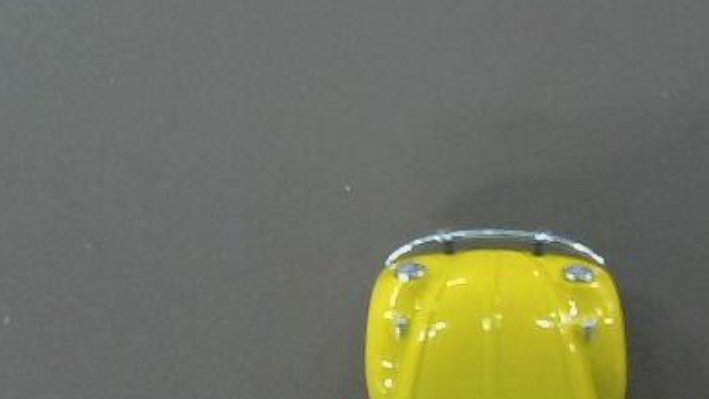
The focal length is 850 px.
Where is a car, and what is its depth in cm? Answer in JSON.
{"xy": [493, 392], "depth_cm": 13.4}
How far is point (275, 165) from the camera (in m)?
0.194
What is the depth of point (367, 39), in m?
0.202
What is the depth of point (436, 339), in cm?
13.9
